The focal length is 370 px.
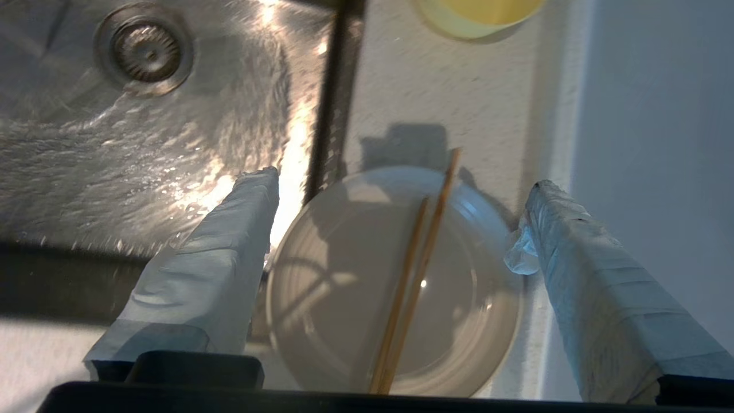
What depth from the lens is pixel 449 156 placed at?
0.321 metres

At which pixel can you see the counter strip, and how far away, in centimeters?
[424, 97], 32.2 centimeters

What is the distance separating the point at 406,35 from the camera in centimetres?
32.2

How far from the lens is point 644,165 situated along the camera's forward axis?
305mm

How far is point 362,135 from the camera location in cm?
31.4

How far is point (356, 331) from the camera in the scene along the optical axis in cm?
29.7

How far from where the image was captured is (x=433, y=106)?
0.322 meters

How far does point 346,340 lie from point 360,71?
22.4 centimetres

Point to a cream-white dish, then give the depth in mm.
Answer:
(355, 287), 303 mm

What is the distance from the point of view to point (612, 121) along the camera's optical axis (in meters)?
0.309

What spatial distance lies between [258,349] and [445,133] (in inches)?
9.28

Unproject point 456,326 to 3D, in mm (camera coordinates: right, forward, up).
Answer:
(72, 305, -99)

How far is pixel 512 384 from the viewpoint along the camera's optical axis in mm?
290

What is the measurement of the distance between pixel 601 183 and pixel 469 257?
125 mm

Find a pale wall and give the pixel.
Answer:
(660, 114)

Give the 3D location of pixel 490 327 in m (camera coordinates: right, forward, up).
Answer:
(0.099, 0.300, -0.098)

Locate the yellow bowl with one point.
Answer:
[479, 13]

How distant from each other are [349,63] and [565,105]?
19.0 cm
